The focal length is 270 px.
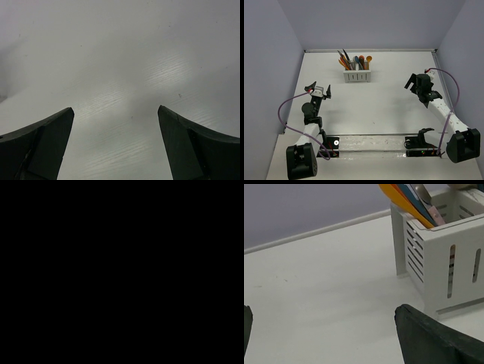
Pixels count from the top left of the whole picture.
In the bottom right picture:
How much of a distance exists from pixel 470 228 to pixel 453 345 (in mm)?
228

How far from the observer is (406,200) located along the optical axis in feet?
1.061

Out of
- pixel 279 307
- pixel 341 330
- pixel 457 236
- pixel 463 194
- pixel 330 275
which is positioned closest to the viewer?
pixel 457 236

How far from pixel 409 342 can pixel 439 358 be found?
35 mm

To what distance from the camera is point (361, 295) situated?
1.385 ft

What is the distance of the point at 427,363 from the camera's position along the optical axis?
106 mm

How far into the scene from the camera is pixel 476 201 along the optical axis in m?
0.329

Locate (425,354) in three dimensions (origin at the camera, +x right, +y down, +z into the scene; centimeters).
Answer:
(2.4, 3.1, 10.8)

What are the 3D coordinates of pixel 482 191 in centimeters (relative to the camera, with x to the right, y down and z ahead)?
(14.6, -10.3, 35.3)

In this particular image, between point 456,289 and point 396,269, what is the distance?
118 millimetres

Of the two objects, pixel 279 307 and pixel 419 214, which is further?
pixel 279 307

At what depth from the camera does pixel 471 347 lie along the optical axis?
8.8 cm

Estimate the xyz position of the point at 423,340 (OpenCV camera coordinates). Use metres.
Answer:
(0.024, 0.027, 0.110)

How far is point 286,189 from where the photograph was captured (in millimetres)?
567

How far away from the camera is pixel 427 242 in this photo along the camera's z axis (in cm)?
28.7

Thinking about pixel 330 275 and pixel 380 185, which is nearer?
pixel 380 185

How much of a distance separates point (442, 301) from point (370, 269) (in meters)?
0.158

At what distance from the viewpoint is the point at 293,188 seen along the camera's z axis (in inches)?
22.39

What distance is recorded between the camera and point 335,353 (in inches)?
13.52

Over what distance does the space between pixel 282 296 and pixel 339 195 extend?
11.04 inches

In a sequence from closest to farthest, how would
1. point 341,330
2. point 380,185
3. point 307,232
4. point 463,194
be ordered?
point 380,185
point 463,194
point 341,330
point 307,232

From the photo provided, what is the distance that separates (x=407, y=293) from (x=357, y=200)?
0.302 metres

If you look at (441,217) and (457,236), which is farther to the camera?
(441,217)
